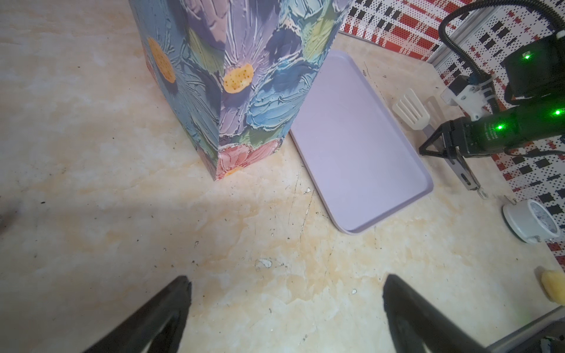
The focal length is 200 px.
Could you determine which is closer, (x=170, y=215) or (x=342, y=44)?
(x=170, y=215)

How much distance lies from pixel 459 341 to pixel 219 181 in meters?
0.254

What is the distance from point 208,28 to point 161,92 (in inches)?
8.94

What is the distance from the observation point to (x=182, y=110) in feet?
0.698

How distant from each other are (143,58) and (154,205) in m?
0.227

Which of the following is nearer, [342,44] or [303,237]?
[303,237]

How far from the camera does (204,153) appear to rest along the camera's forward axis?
24.4 centimetres

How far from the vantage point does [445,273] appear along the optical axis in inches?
12.96

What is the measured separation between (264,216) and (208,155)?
10.1 cm

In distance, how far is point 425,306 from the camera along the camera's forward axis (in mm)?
72

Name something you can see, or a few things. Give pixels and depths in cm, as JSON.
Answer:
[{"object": "paper bag", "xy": [233, 91], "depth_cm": 15.2}, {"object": "flat lavender tray", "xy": [352, 137], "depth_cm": 38.9}]

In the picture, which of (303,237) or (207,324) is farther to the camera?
(303,237)

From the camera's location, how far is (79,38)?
28.3 cm

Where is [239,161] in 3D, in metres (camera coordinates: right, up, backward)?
(-0.061, 0.016, -0.255)

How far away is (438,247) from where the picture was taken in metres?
0.350

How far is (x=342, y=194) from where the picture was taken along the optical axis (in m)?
0.323

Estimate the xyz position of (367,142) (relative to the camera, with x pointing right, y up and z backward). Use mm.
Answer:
(162, 59, -397)

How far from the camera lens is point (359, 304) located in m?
0.259
